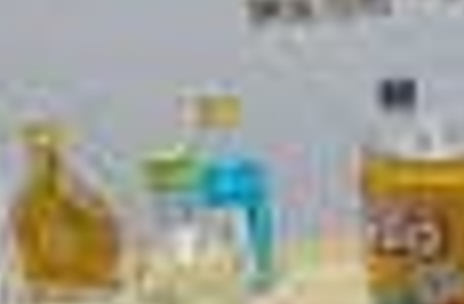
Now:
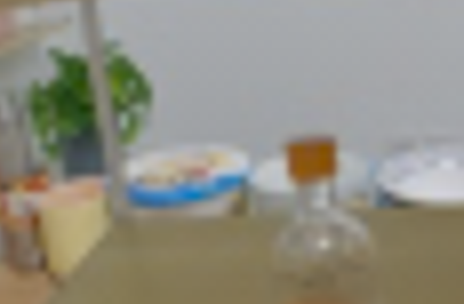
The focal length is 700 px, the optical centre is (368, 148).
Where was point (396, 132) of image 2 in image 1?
hidden
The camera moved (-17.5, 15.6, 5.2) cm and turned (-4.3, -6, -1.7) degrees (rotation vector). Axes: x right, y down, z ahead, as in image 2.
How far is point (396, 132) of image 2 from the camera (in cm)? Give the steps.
In image 1: hidden, so can't triangulate
Estimated depth ≈ 211.2 cm
